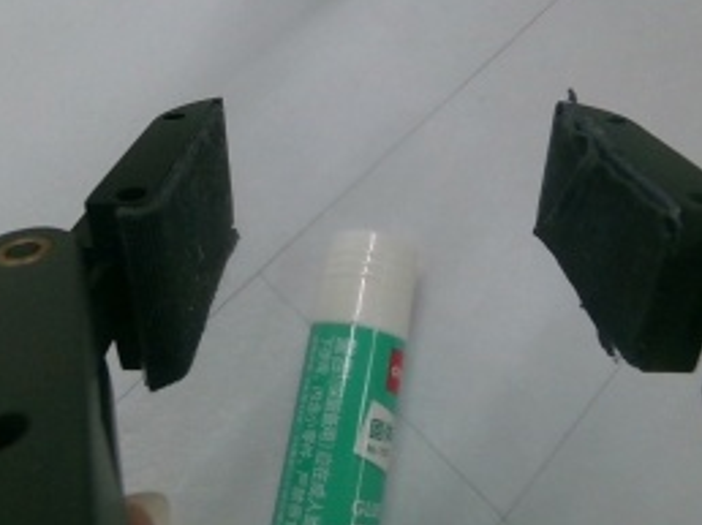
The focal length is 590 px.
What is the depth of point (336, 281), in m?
0.151
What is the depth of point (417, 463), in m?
0.152
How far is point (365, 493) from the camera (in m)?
0.132
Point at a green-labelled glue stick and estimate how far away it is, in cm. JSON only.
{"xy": [330, 496], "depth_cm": 12.9}
